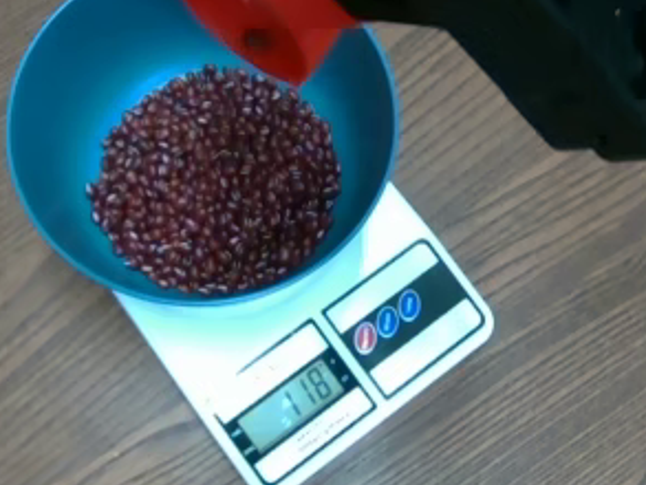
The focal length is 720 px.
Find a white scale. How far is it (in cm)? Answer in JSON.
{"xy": [300, 362], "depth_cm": 36.0}
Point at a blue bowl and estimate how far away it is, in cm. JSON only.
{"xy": [124, 40], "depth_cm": 34.9}
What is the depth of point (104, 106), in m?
0.360
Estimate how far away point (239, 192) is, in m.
0.344
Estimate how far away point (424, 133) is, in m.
0.414
